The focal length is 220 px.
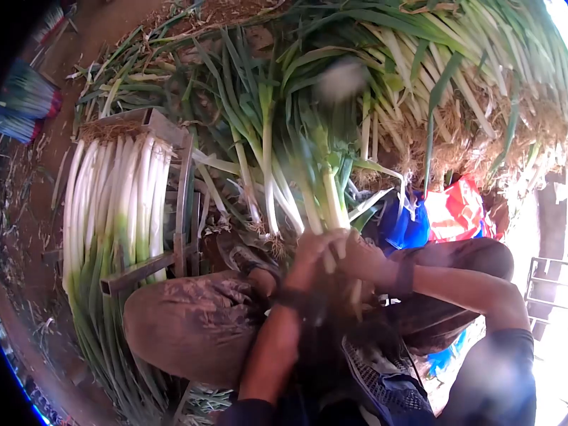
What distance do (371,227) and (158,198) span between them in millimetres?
639

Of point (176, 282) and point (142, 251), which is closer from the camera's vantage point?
point (176, 282)

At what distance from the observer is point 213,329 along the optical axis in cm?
27.2

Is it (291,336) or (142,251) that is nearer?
(291,336)

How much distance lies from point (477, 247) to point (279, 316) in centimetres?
41.1

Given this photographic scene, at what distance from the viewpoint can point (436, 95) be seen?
40.0 cm

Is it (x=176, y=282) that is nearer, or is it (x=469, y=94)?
(x=176, y=282)

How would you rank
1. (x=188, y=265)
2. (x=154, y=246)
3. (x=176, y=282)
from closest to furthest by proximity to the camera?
(x=176, y=282) → (x=154, y=246) → (x=188, y=265)

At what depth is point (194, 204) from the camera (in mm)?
659

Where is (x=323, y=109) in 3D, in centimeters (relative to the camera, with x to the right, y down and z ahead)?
(11.6, -32.5, 61.8)

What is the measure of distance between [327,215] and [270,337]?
0.974 ft

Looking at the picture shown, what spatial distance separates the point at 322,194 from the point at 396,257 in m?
0.258

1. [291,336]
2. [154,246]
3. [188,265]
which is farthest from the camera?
[188,265]

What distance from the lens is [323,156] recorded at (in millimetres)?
539

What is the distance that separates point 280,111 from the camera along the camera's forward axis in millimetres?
642

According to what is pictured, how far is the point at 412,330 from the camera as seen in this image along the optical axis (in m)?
0.316

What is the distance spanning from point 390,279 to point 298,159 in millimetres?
375

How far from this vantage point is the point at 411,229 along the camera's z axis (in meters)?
0.611

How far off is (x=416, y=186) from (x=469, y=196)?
26.9 cm

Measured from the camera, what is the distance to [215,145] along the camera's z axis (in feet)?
2.303

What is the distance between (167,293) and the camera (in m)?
0.258

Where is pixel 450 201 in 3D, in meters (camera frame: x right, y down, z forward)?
(0.625, -0.045, 0.649)

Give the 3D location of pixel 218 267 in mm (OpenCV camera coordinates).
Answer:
(-219, 178, 687)
